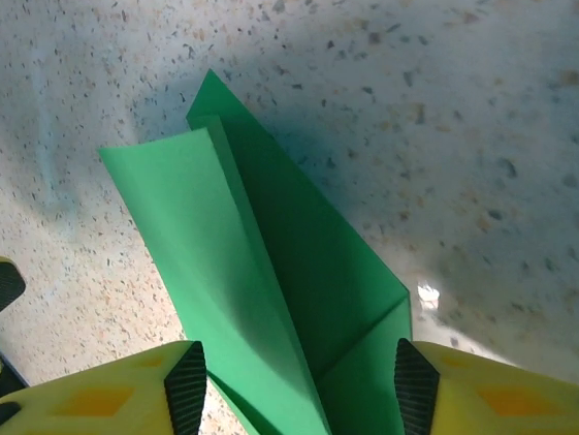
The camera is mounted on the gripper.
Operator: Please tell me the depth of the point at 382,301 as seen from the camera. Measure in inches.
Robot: roughly 4.3 in
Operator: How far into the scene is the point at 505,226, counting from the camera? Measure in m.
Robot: roughly 0.087 m
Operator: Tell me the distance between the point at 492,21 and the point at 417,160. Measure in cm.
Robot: roughly 3.2 cm
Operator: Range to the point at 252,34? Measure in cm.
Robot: roughly 11.2 cm
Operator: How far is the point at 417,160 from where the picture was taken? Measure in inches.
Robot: roughly 3.7 in
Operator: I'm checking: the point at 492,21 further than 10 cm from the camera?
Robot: no
